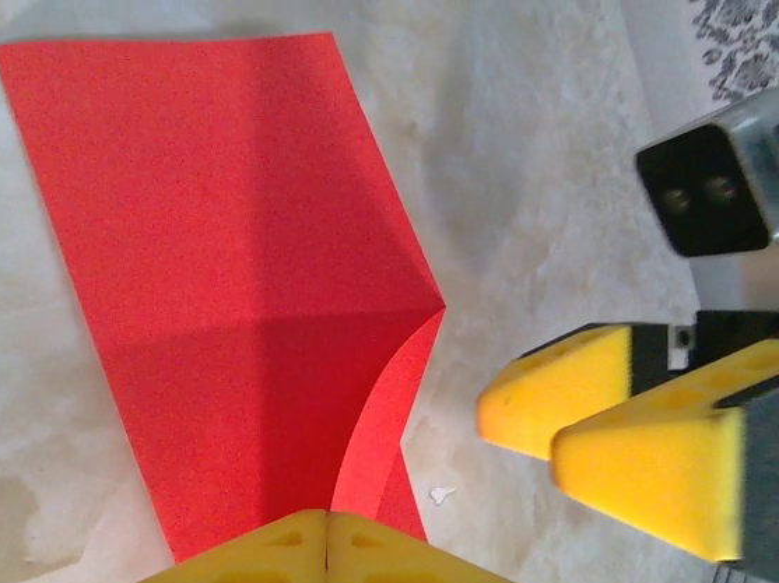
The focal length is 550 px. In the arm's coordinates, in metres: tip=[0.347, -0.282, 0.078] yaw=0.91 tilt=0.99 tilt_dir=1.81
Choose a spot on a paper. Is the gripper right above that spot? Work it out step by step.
Paper: at (206, 238)
Where the gripper would land: (156, 521)
Error right in the picture ≈ 0.007 m
Error up in the picture ≈ 0.078 m
Picture right, in the arm's axes = (cos(yaw), sin(yaw)) = (cos(0.91), sin(0.91)) = (0.614, 0.790)
Picture up, in the arm's axes = (-sin(yaw), cos(yaw)) = (-0.790, 0.614)
Move = error right · picture right + error up · picture up = 0.007 · (0.614, 0.790) + 0.078 · (-0.790, 0.614) = (-0.057, 0.053) m
Target = tip + move = (0.347, -0.282) + (-0.057, 0.053) = (0.290, -0.229) m
Distance to move = √((-0.057)² + 0.053²) = 0.078 m
Lined up (within 0.02 m)? 0.078 ≥ 0.02, so no
